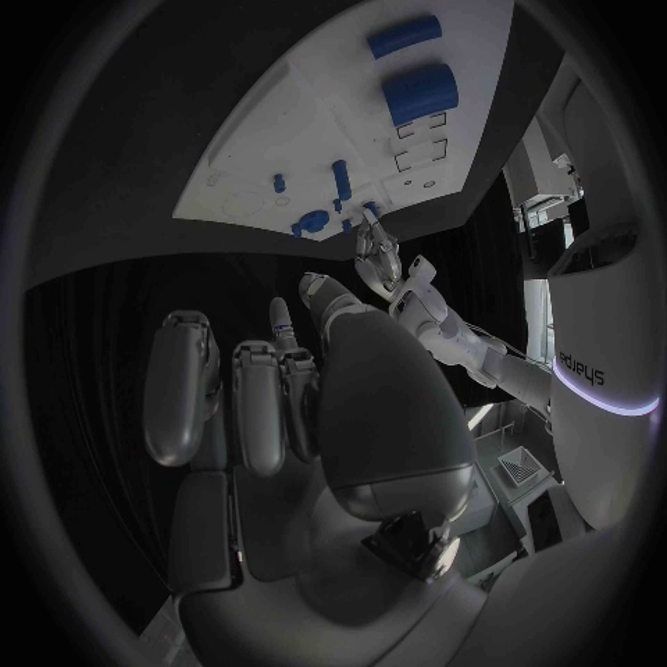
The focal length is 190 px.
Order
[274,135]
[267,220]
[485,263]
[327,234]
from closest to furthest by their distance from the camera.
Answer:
[274,135] → [267,220] → [327,234] → [485,263]

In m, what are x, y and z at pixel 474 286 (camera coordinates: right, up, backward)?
(1.121, 0.278, -1.161)

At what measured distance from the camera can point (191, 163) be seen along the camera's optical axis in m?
0.131

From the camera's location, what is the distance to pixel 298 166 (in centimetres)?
17.5

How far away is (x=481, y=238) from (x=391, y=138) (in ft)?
4.802

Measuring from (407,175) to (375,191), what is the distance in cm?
6.3

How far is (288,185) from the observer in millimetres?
206

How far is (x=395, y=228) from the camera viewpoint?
54.2 centimetres

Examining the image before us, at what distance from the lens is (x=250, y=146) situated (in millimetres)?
128

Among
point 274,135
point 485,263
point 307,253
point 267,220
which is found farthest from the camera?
point 485,263

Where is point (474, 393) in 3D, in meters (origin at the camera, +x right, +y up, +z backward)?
(1.145, -0.388, -1.172)

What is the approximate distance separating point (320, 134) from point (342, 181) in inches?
2.17

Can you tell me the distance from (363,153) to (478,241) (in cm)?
145.8

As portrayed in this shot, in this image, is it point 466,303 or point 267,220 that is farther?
point 466,303

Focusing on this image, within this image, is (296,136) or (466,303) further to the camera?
(466,303)

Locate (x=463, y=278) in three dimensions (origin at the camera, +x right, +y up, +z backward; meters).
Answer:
(1.025, 0.326, -1.181)

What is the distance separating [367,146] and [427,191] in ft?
0.631

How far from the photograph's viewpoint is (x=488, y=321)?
116.4 cm

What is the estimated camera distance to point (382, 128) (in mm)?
153

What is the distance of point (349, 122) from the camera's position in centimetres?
14.2

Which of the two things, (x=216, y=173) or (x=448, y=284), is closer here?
(x=216, y=173)

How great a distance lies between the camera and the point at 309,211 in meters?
0.321

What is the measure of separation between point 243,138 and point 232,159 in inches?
0.97
